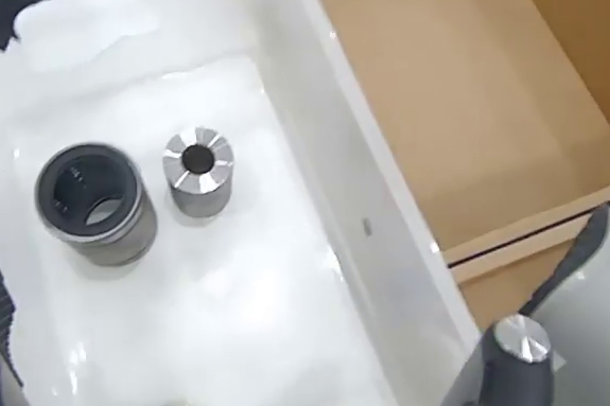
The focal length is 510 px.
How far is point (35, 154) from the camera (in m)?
0.317
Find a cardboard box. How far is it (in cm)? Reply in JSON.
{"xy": [561, 28], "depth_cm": 35.9}
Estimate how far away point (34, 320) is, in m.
0.285
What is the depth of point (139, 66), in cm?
32.4
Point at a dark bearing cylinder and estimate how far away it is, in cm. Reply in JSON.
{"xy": [90, 191], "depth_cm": 28.2}
